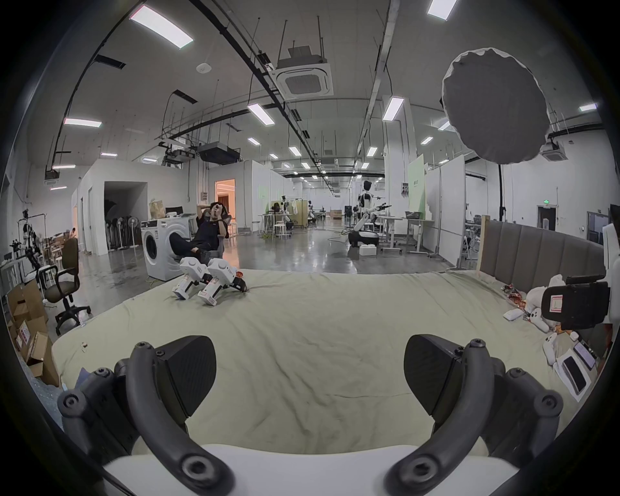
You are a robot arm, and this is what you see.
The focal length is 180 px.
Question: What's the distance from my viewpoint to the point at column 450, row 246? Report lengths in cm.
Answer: It's roughly 249.4 cm from the lens.

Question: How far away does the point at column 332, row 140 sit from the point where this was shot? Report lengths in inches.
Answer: I'd estimate 266.2 in.

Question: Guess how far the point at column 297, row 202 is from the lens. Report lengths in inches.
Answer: I'd say 270.8 in.

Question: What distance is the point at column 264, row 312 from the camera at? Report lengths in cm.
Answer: Roughly 63.5 cm.

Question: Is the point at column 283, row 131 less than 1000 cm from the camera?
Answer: Yes

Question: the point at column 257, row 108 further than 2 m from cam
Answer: Yes

